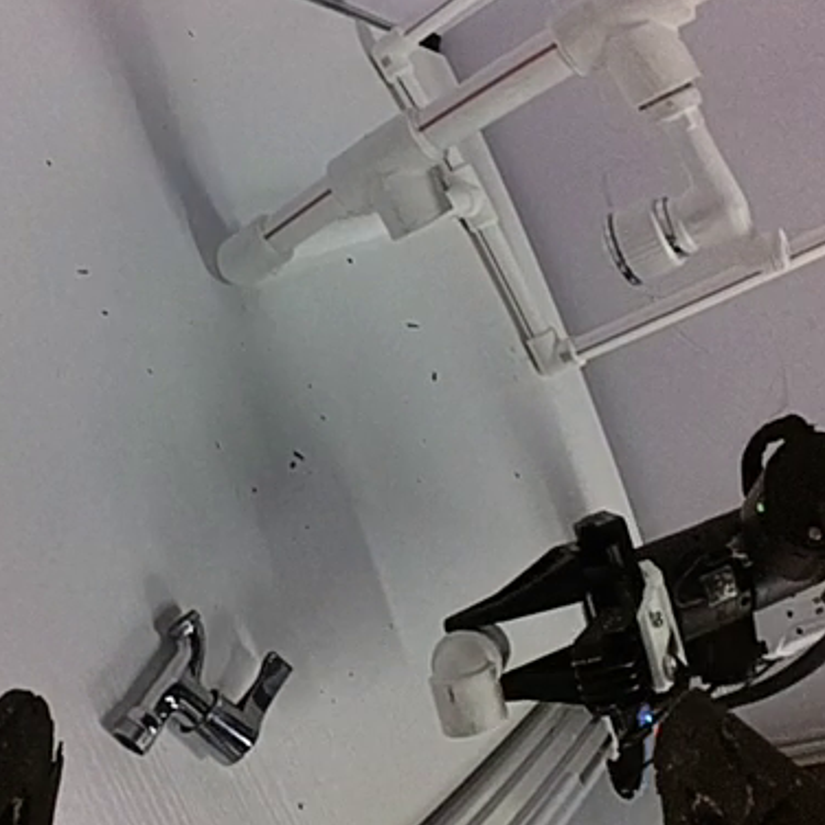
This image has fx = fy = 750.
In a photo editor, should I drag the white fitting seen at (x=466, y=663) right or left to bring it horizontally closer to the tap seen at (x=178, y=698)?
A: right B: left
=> B
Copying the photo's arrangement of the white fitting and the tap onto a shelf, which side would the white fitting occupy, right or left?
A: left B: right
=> B
